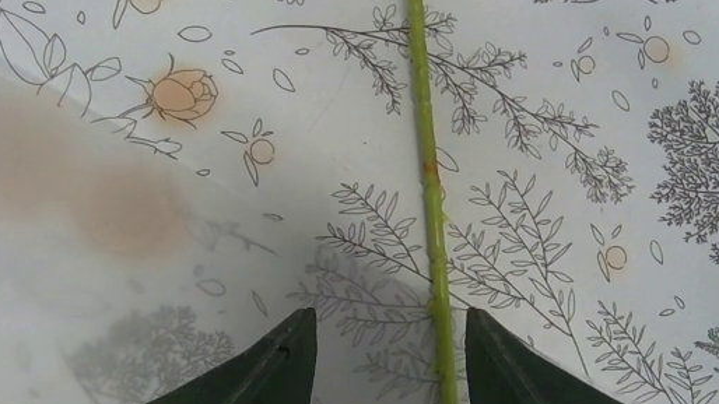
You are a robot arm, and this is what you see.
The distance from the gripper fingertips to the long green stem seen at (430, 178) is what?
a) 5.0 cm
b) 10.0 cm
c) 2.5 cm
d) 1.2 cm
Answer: a)
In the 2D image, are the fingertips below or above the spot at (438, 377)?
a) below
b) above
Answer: b)
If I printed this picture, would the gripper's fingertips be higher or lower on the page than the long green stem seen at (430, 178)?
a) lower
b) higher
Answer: a)
